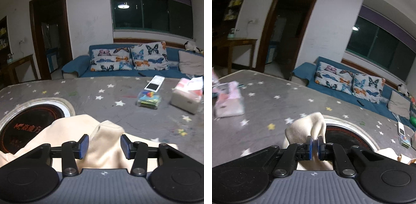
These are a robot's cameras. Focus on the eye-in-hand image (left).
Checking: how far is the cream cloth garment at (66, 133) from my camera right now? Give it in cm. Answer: 22.7cm
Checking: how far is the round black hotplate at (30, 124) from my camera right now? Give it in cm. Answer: 29.0cm
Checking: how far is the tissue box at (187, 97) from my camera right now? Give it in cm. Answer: 25.3cm
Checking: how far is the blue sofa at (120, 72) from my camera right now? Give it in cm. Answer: 154.0cm
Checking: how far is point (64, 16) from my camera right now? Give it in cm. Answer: 163.7cm
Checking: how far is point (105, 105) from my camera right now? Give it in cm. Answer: 32.6cm
